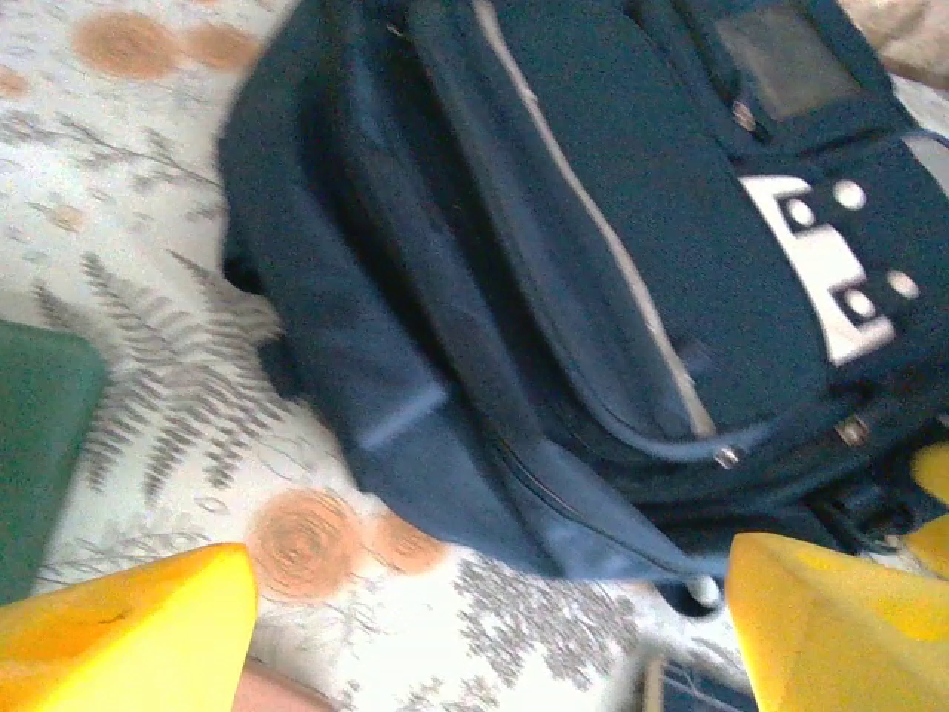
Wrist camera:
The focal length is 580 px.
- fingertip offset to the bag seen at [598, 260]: right: 4.4 centimeters / up: 0.7 centimeters / forward: 15.2 centimeters
